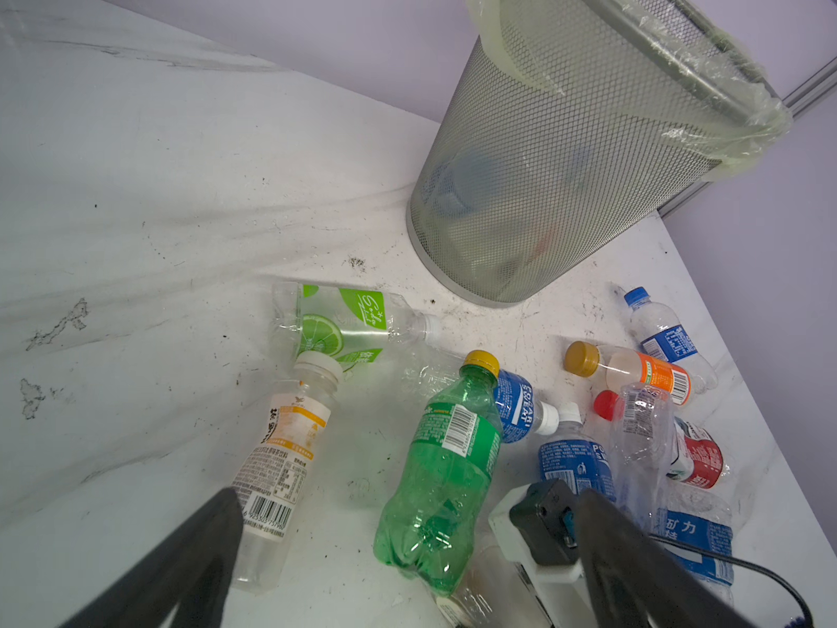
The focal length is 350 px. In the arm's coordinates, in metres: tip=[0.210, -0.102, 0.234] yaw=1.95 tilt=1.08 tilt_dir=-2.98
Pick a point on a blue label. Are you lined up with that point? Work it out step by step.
Blue label: pixel (573, 461)
Where the gripper would land if it went straight down: (295, 540)
Gap right in the picture ≈ 0.236 m
Gap up in the picture ≈ 0.058 m
Picture right, in the arm's axes = (cos(yaw), sin(yaw)) = (cos(1.95), sin(1.95)) = (-0.370, 0.929)
Picture up, in the arm's axes = (-sin(yaw), cos(yaw)) = (-0.929, -0.370)
Move = gap right · picture right + gap up · picture up = 0.236 · (-0.370, 0.929) + 0.058 · (-0.929, -0.370) = (-0.141, 0.198) m
New position = tip + move = (0.210, -0.102) + (-0.141, 0.198) = (0.069, 0.096) m
Distance to move = √((-0.141)² + 0.198²) = 0.243 m
Lined up (within 0.02 m)? 0.243 ≥ 0.02, so no
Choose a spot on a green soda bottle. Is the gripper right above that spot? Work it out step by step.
Green soda bottle: pixel (422, 541)
Where the gripper would land if it went straight down: (295, 540)
Gap right in the picture ≈ 0.069 m
Gap up in the picture ≈ -0.004 m
Picture right, in the arm's axes = (cos(yaw), sin(yaw)) = (cos(1.95), sin(1.95)) = (-0.370, 0.929)
Picture up, in the arm's axes = (-sin(yaw), cos(yaw)) = (-0.929, -0.370)
Move = gap right · picture right + gap up · picture up = 0.069 · (-0.370, 0.929) + (-0.004) · (-0.929, -0.370) = (-0.022, 0.066) m
New position = tip + move = (0.210, -0.102) + (-0.022, 0.066) = (0.188, -0.036) m
Distance to move = √((-0.022)² + 0.066²) = 0.070 m
Lined up (within 0.02 m)? 0.070 ≥ 0.02, so no
